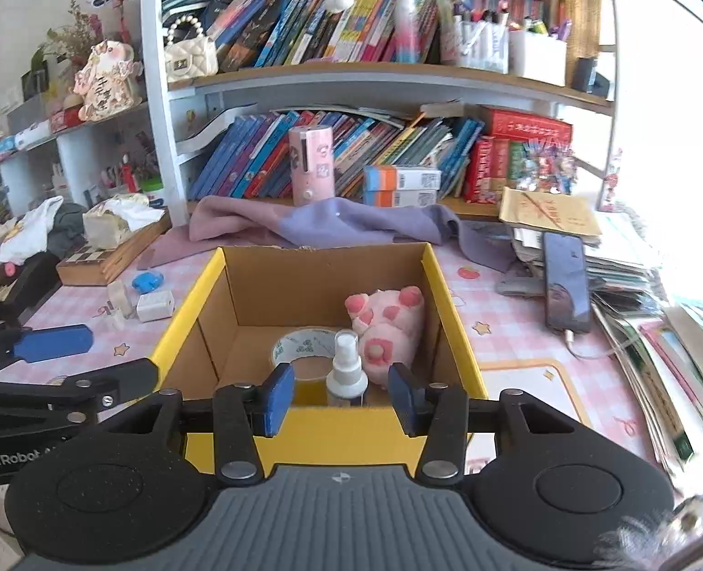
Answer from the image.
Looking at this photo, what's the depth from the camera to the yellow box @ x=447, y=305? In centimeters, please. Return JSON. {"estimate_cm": 28.9}
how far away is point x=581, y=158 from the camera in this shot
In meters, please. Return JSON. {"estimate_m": 0.647}
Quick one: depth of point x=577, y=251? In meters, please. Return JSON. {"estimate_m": 0.448}
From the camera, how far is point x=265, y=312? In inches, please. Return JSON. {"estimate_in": 16.7}
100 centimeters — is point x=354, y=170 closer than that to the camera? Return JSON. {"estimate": true}
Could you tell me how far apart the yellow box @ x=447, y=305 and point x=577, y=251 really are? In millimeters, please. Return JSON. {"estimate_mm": 320}
